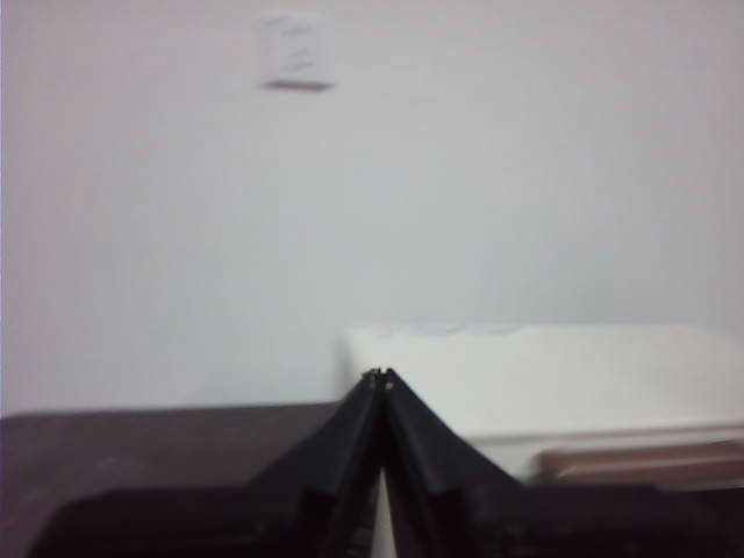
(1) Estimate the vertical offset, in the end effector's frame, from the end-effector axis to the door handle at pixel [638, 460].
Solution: down: 11.6 cm
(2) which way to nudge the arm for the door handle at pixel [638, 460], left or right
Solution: right
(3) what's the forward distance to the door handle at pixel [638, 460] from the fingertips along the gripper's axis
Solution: ~12.3 cm
